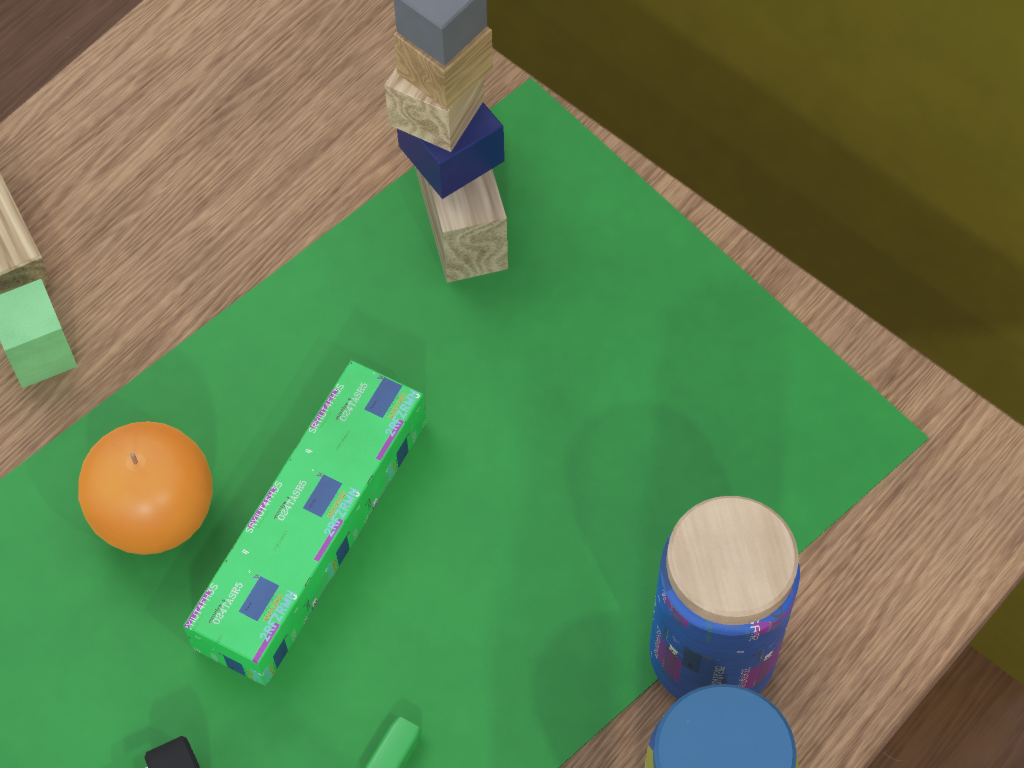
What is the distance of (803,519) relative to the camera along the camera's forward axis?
1186 millimetres

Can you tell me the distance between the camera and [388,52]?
52.48 inches

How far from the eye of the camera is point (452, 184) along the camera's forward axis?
120.8cm

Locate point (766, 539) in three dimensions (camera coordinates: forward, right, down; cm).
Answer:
(103.0, 12.2, 7.5)

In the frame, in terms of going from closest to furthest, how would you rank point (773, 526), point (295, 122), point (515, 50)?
point (773, 526) < point (295, 122) < point (515, 50)

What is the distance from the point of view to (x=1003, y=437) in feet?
3.967

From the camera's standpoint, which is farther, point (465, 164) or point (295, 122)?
point (295, 122)

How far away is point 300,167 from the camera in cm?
129.6

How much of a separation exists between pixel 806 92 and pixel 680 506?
391 millimetres

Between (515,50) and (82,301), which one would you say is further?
(515,50)

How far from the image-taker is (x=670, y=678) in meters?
1.117

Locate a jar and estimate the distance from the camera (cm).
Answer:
(723, 596), 101.7 cm

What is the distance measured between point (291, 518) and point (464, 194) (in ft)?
0.696

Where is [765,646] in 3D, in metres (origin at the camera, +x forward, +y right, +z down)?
(1.059, 0.125, 0.129)

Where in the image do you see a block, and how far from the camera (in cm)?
(33, 334), 119.3 cm

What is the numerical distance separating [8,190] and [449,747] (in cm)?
41.9

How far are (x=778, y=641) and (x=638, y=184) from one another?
0.331 metres

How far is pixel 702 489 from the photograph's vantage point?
119.5 centimetres

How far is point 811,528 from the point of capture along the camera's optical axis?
3.883 feet
